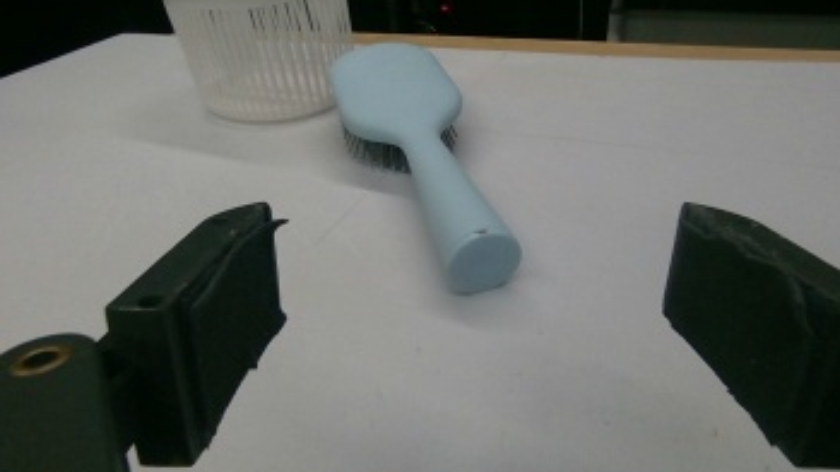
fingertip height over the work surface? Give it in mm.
I'd estimate 79 mm.
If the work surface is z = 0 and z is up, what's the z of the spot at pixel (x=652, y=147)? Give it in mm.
Its height is 0 mm.
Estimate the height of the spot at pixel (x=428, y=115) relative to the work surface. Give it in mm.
It's 32 mm up.
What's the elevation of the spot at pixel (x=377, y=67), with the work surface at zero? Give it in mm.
Its height is 43 mm.
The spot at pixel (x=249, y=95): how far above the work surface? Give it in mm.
It's 24 mm up.
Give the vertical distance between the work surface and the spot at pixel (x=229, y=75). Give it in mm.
Its height is 37 mm.
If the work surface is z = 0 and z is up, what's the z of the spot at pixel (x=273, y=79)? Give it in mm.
It's 32 mm up.
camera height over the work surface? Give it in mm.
The camera is at 151 mm.
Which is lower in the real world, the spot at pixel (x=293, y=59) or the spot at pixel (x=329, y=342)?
It's the spot at pixel (x=329, y=342).
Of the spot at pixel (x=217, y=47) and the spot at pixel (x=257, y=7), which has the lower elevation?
It's the spot at pixel (x=217, y=47).
